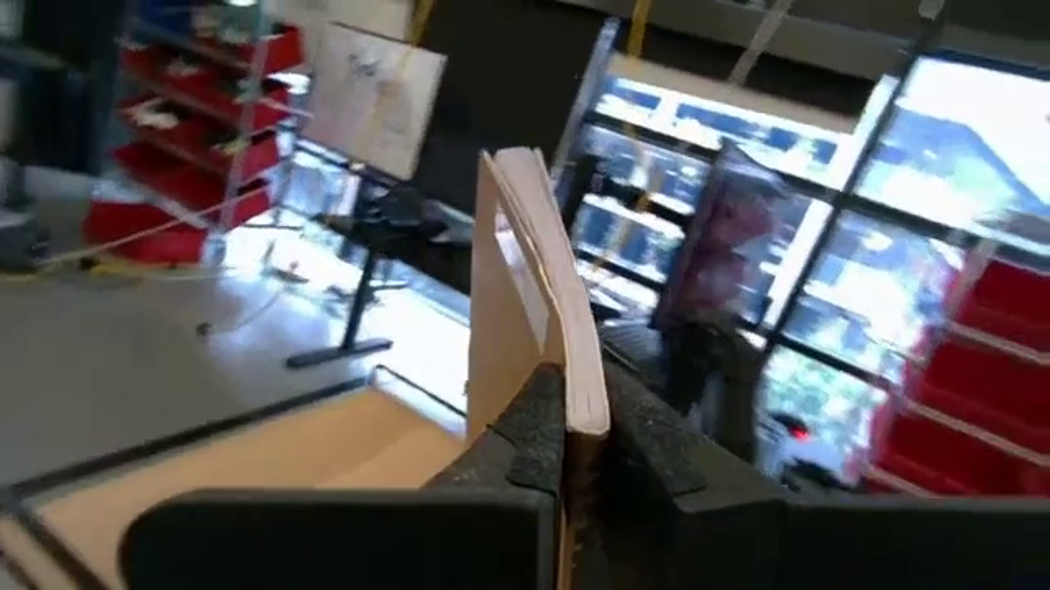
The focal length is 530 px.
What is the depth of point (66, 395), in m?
1.921
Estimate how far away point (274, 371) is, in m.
2.567
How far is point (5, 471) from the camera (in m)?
1.552
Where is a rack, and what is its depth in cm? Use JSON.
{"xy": [202, 112], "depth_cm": 324.5}
